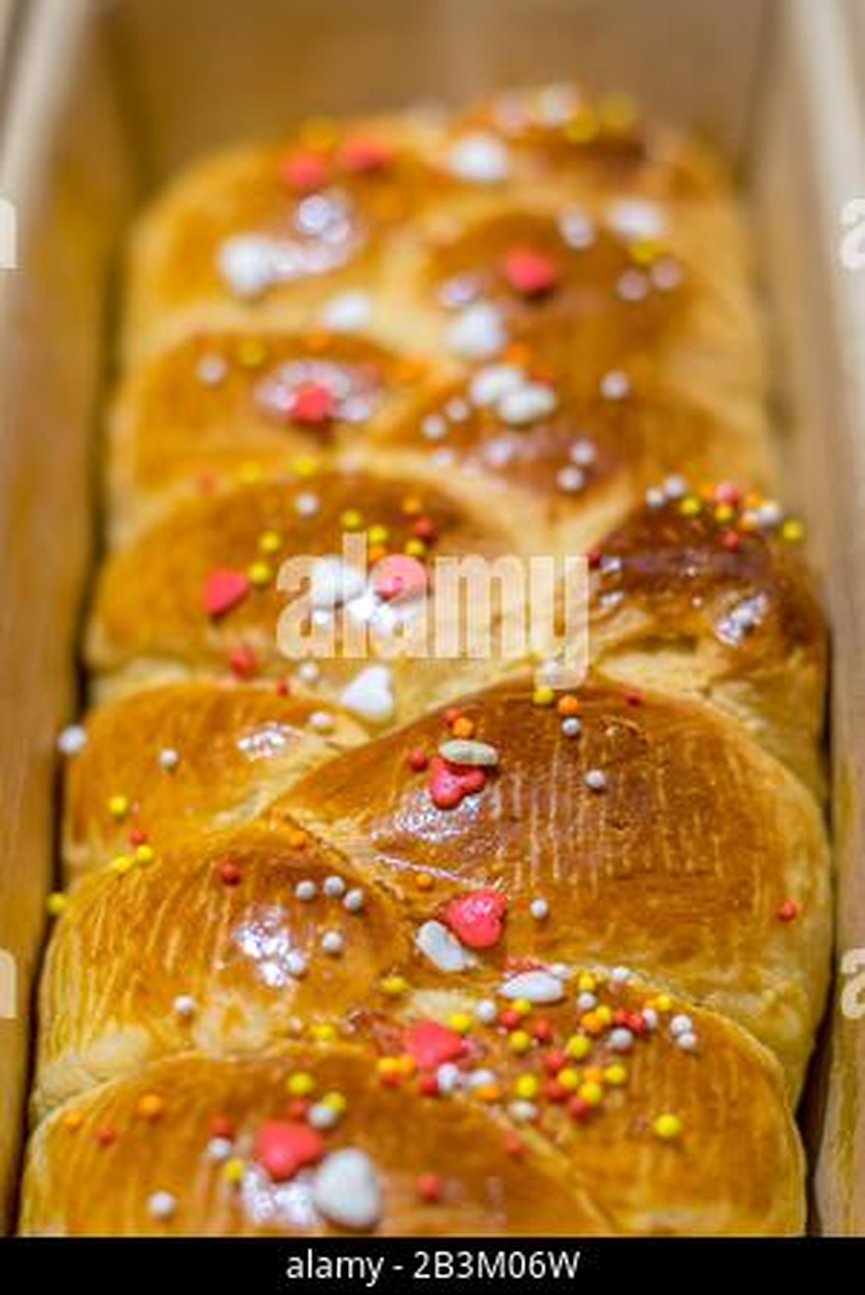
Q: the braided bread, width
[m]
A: roughly 0.108 meters
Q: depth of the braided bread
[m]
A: roughly 0.394 meters
